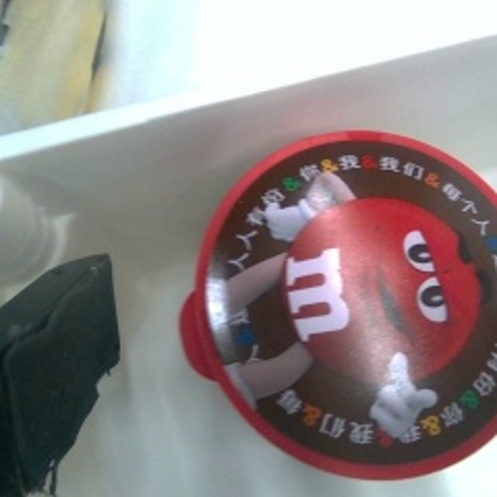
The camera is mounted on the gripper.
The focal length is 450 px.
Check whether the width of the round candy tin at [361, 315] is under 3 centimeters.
no
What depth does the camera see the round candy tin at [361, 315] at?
3 inches, roughly.
